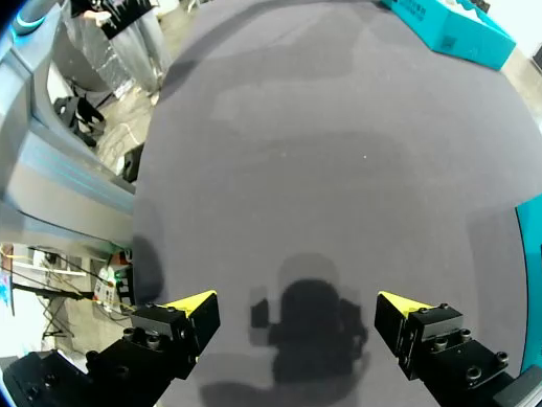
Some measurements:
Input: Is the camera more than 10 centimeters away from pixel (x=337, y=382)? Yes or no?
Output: yes
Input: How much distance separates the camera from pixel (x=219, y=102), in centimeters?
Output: 35.3
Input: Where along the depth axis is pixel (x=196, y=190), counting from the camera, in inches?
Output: 11.9
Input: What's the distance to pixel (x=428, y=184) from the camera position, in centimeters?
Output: 24.5
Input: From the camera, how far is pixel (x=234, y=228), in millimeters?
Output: 275
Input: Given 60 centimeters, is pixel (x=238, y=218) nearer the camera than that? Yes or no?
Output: yes
